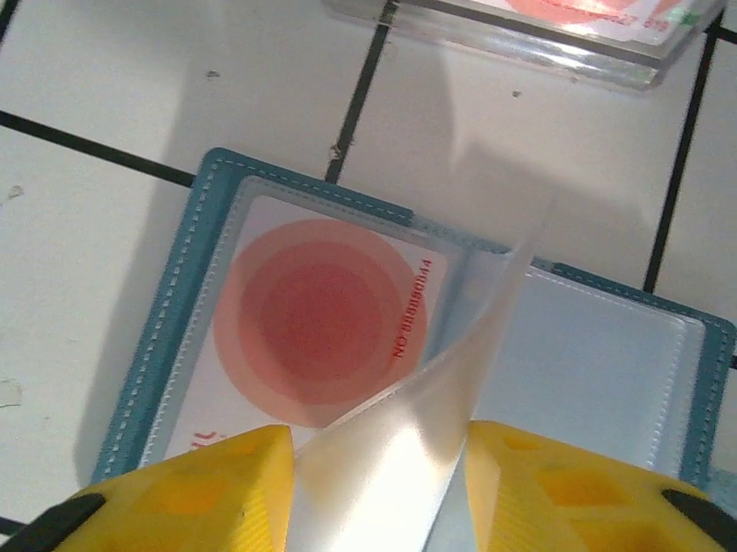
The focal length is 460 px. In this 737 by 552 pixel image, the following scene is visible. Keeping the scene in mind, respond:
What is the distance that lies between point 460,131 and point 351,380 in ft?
0.26

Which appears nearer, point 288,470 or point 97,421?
point 288,470

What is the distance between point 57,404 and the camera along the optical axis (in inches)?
4.66

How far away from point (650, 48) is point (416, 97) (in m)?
0.07

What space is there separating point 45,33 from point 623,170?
0.565 ft

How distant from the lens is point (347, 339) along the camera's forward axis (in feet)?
0.39

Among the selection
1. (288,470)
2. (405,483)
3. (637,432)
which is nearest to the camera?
(288,470)

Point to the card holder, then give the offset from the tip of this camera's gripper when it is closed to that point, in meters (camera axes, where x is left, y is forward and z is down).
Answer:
(173,345), offset (0.053, 0.026, -0.017)

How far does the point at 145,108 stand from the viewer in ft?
0.42

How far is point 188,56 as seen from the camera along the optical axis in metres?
0.13

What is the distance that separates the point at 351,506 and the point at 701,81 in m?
0.16

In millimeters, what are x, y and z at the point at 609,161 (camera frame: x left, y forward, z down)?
(-73, 137, -36)

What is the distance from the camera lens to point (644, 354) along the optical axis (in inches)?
5.21

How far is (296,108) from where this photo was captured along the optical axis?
0.428ft

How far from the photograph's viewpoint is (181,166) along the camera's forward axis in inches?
4.97

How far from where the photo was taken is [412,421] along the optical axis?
0.370ft

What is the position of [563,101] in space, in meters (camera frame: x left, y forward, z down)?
(-0.060, 0.137, -0.055)

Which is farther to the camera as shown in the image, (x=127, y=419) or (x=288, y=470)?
(x=127, y=419)
